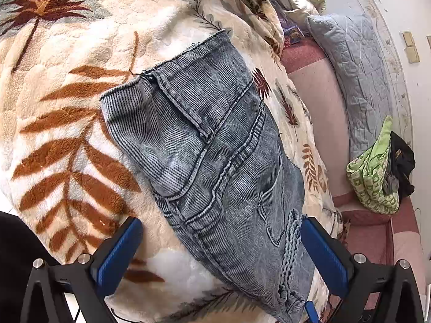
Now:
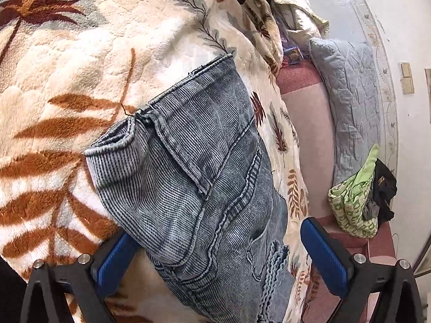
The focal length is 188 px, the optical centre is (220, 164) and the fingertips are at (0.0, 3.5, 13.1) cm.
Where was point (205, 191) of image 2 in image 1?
[206, 134]
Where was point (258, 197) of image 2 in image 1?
[263, 148]
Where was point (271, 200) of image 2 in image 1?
[277, 154]
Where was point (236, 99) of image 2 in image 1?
[232, 65]
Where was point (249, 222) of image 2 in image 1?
[255, 170]
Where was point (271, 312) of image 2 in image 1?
[294, 284]
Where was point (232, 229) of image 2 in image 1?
[238, 177]
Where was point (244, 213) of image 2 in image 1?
[249, 161]
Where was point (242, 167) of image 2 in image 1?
[245, 123]
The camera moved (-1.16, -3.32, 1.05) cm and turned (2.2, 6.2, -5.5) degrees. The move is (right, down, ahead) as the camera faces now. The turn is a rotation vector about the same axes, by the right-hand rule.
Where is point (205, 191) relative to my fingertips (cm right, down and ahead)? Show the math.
In image 1: (206, 134)
Lens distortion: small
Without the rotation = (206, 134) rotated by (-2.2, -6.2, 5.5) degrees = (188, 139)
Shift in y = 139 - 191 = -52 px
Pixels from centre = 139 - 164 = -25 px
Depth = (focal length * move down - pixels from centre * move ahead) / shift = (188 * (-3.32) - (-25) * 1.05) / (-52) = (-624.16 - (-26.25)) / (-52) = -597.91 / (-52) = 11.5 cm
Right of the camera = (x - centre x) * depth / focal length = (205 - 220) * 11.5 / 188 = -0.9 cm
Down from the camera = (y - centre y) * depth / focal length = (191 - 164) * 11.5 / 188 = 1.7 cm
From the fingertips = (right, down, depth) - fingertips = (-0.9, 1.7, 11.5) - (0.0, 3.5, 13.1) = (-0.9, -1.8, -1.6) cm
Between the fingers? no
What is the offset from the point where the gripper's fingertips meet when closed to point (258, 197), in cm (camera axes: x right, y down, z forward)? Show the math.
In image 1: (263, 148)
Lens distortion: small
Without the rotation = (263, 148) rotated by (-2.2, -6.2, 5.5) degrees = (243, 159)
Shift in y = 159 - 197 = -38 px
Pixels from centre = 159 - 164 = -5 px
Depth = (focal length * move down - pixels from centre * move ahead) / shift = (188 * (-3.32) - (-5) * 1.05) / (-38) = (-624.16 - (-5.25)) / (-38) = -618.91 / (-38) = 16.3 cm
Right of the camera = (x - centre x) * depth / focal length = (258 - 220) * 16.3 / 188 = 3.3 cm
Down from the camera = (y - centre y) * depth / focal length = (197 - 164) * 16.3 / 188 = 2.9 cm
From the fingertips = (right, down, depth) - fingertips = (3.3, 2.9, 16.3) - (0.0, 3.5, 13.1) = (3.3, -0.6, 3.2) cm
Between the fingers? no
